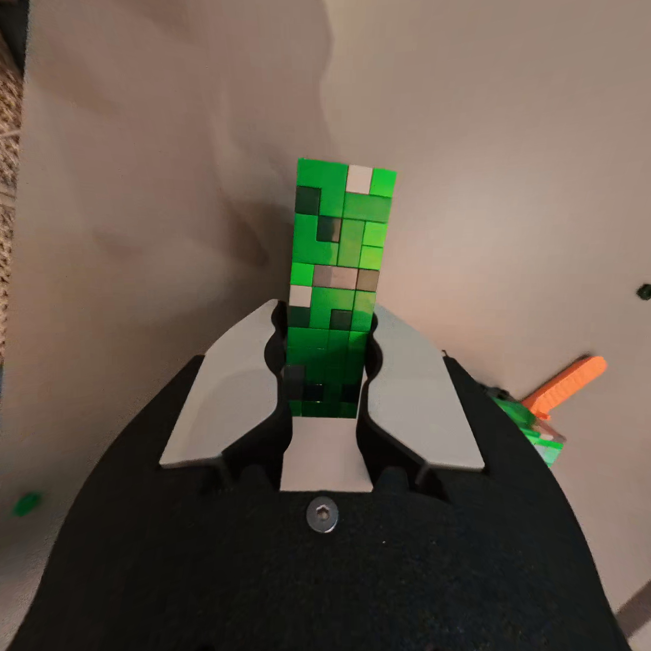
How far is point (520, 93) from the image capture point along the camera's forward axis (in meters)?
0.138

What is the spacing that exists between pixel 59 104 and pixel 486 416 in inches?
8.42

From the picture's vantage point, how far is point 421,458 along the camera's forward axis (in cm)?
6.2

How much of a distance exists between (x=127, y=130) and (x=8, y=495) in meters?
0.247

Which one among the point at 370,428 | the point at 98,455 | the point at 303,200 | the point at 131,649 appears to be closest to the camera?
the point at 131,649

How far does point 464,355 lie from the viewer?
180mm

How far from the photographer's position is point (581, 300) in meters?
0.174

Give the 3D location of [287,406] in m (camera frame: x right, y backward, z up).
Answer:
(-0.011, -0.075, -0.022)

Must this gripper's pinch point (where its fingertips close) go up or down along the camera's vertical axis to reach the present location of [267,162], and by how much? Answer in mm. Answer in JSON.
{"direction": "up", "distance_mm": 73}

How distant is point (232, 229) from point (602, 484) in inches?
13.41

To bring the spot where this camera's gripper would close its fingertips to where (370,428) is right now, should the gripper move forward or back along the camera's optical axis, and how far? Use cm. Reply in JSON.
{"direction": "back", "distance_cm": 7.4}

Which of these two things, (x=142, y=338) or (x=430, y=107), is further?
(x=142, y=338)

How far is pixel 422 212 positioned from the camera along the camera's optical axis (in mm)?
152

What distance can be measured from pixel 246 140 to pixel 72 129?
0.262ft

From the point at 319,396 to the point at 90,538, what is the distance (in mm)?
76

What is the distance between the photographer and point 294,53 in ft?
0.415

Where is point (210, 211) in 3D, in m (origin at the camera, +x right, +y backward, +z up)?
(-0.061, -0.144, 0.060)

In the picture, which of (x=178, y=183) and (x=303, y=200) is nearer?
(x=303, y=200)

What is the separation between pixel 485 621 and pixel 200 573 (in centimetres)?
4.2

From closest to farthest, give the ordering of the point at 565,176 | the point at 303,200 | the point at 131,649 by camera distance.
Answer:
the point at 131,649
the point at 303,200
the point at 565,176

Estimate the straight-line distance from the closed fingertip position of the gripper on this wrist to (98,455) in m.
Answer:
0.183

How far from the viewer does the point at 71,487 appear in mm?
188

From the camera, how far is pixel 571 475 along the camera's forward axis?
0.718 feet

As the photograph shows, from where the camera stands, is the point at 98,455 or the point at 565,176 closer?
the point at 565,176

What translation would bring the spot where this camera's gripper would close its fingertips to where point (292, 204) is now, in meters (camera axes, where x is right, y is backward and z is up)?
(-0.018, -0.003, 0.055)

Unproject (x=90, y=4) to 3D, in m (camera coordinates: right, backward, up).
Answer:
(-0.100, -0.116, 0.136)

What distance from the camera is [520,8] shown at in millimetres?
127
